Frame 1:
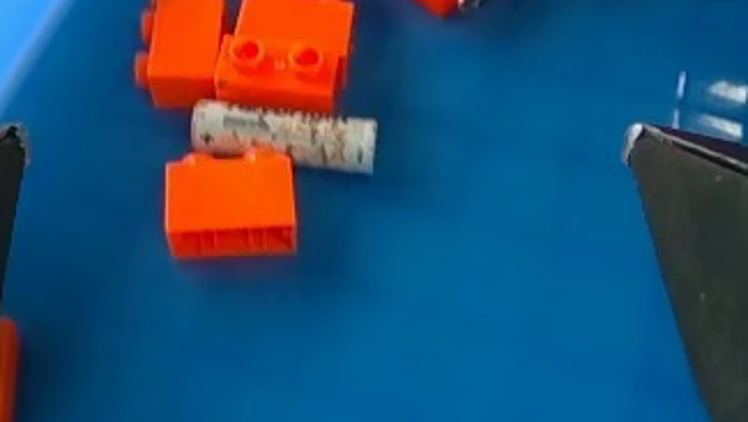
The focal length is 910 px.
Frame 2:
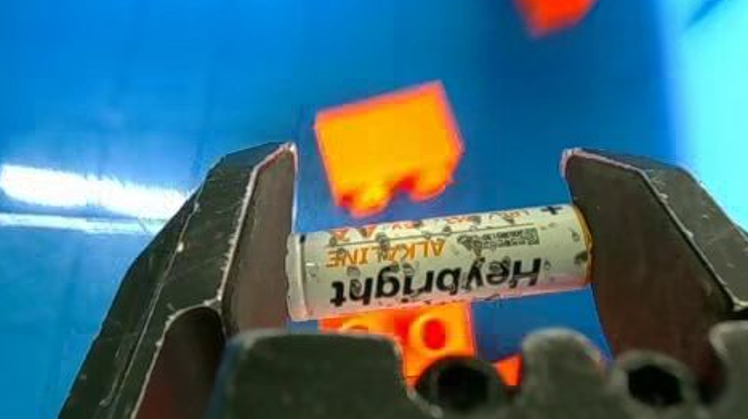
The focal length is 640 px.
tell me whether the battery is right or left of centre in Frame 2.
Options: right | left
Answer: right
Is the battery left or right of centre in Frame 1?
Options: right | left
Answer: left
